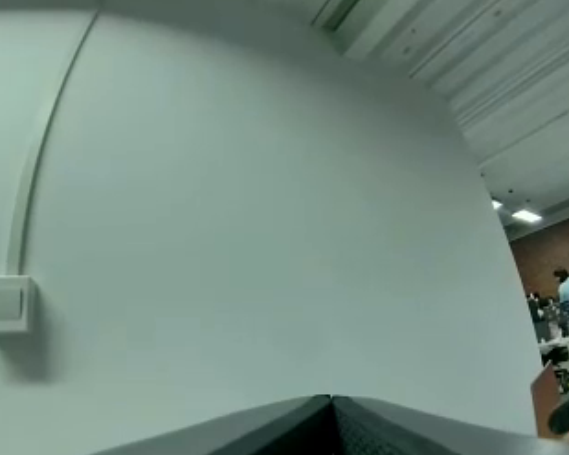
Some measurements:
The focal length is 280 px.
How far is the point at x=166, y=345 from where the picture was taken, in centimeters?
46.0 centimeters
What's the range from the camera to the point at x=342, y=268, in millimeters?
712 millimeters
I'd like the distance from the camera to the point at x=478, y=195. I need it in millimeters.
1443 millimeters
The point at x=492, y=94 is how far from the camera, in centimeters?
182.5 centimeters
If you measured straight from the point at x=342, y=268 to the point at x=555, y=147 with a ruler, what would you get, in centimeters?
381.6 centimeters
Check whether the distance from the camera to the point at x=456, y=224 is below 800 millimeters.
no
